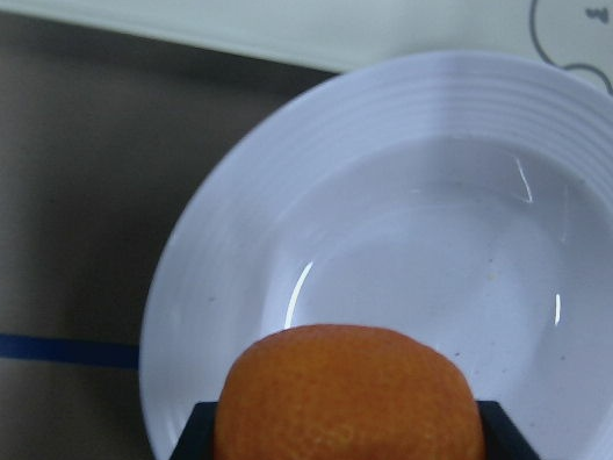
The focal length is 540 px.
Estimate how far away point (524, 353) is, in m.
0.21
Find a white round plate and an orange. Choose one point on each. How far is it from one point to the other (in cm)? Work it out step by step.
White round plate: pixel (468, 202), depth ~ 19.9 cm
Orange: pixel (341, 416), depth ~ 11.8 cm
Difference across the image ~ 7.3 cm
Depth difference = 19.9 - 11.8 = 8.1 cm
Distance = sqrt(difference across the image**2 + depth difference**2) = sqrt(7.3**2 + 8.1**2) = 10.9 cm
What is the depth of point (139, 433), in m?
0.20
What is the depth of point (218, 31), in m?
0.18
